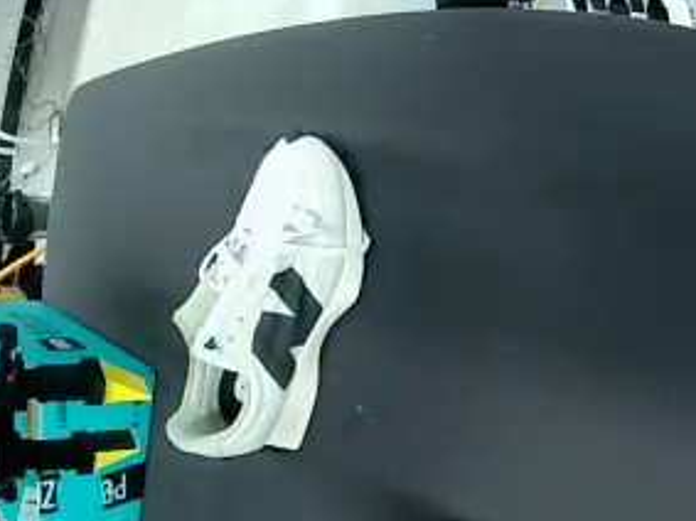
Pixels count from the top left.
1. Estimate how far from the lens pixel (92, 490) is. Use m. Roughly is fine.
0.53 meters
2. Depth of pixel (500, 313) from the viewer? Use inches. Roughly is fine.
15 inches
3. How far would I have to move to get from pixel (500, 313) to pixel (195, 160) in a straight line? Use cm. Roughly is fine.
38 centimeters
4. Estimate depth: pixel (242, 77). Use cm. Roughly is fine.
54 centimeters
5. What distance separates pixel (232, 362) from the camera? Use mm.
395 millimeters
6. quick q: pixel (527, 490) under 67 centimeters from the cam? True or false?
true
